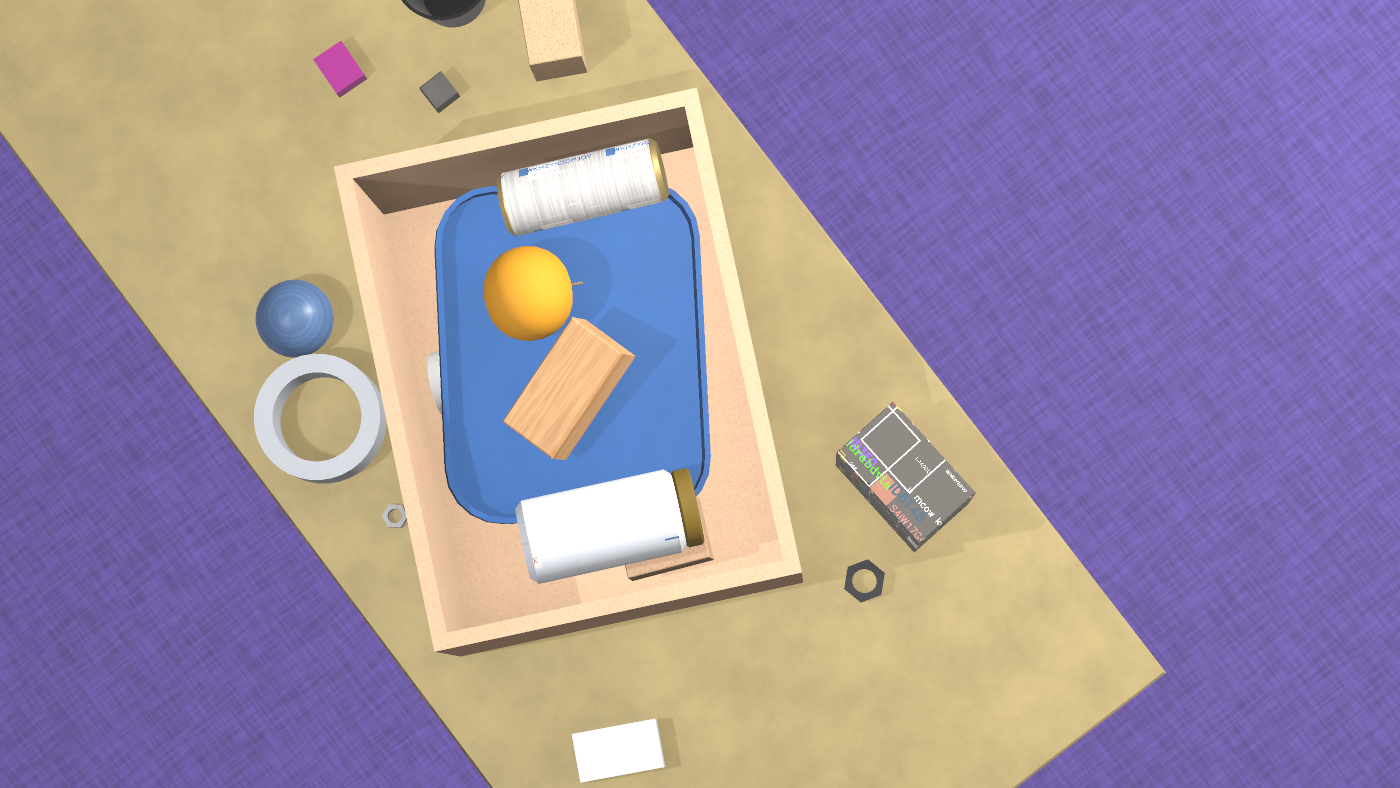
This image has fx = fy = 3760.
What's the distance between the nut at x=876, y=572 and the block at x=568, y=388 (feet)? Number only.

1.1

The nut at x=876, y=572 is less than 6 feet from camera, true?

No

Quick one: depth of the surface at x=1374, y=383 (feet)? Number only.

12.9

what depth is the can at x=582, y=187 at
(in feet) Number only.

10.0

